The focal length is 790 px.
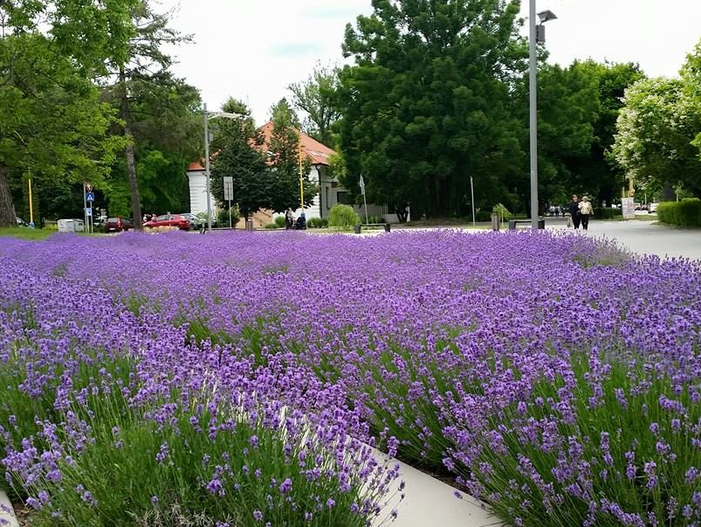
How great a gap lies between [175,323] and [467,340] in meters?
3.67

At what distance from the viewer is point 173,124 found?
44.5 metres

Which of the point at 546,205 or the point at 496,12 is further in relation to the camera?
the point at 546,205

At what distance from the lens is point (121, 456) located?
10.00 ft

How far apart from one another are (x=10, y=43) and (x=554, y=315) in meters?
23.1

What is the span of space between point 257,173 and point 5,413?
57.8 metres

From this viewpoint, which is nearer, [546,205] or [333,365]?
[333,365]

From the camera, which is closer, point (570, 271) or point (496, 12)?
point (570, 271)

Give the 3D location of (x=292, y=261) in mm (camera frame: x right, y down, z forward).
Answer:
(-826, -25, 11271)

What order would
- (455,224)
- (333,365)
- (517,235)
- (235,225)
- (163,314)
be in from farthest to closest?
1. (235,225)
2. (455,224)
3. (517,235)
4. (163,314)
5. (333,365)

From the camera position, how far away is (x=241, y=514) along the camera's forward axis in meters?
2.72

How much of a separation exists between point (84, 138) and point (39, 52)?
19.3 feet

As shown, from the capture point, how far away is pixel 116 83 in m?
43.6

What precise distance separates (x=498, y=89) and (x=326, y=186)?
33683mm

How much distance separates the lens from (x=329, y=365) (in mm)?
5373

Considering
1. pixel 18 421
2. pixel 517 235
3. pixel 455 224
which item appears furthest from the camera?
pixel 455 224

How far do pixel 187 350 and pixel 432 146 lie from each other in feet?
136

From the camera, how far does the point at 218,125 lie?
6282cm

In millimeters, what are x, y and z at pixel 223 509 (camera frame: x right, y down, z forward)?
(-465, 899, 2879)

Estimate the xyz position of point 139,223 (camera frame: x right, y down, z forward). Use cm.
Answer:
(-1189, -226, 4423)

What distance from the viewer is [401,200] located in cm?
5498

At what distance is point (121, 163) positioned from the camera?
215 ft

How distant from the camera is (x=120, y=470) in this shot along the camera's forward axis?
2.98 m
